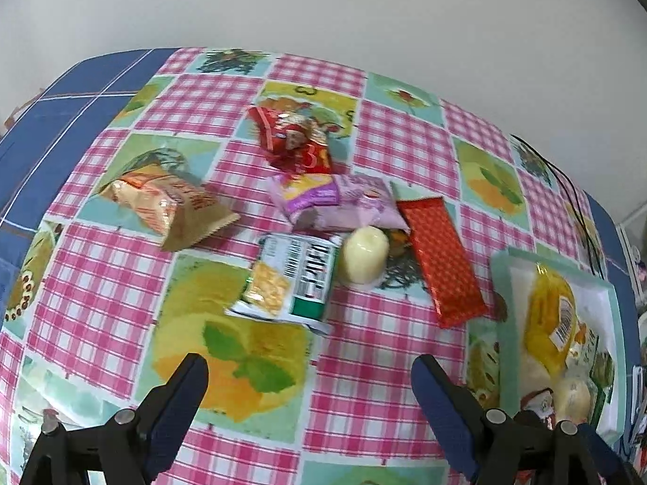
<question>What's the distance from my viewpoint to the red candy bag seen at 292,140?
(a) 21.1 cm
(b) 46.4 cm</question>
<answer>a</answer>
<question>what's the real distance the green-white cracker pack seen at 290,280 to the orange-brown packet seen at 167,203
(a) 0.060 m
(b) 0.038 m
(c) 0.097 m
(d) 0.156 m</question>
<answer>c</answer>
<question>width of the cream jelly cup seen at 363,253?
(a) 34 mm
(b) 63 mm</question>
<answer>a</answer>
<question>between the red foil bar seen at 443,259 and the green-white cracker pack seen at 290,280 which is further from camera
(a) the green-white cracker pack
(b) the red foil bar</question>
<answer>b</answer>
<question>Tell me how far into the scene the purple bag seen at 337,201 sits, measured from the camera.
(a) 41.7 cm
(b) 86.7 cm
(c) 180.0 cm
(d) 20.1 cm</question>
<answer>d</answer>
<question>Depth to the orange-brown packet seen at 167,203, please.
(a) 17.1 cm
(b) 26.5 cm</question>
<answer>a</answer>
